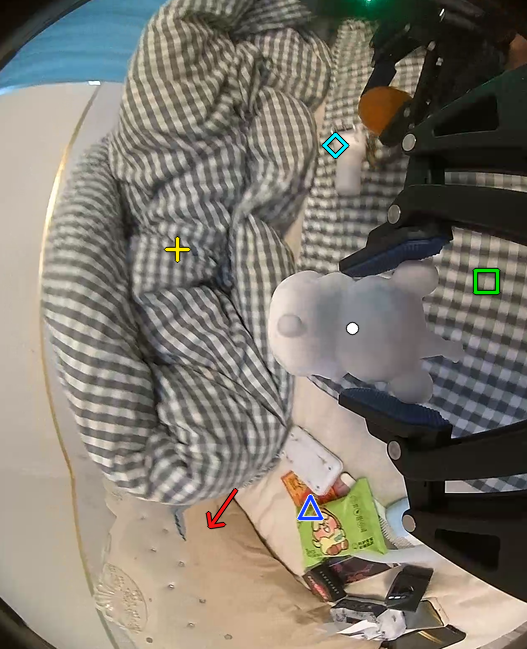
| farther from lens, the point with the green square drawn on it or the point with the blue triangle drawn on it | point with the blue triangle drawn on it |
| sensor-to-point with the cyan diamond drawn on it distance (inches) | 10.6 |
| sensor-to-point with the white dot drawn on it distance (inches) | 3.6 |
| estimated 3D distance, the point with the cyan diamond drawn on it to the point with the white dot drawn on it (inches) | 11.8 |
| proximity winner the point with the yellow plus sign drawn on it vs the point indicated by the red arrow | point with the yellow plus sign drawn on it |
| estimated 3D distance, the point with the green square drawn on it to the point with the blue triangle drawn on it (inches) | 14.0 |
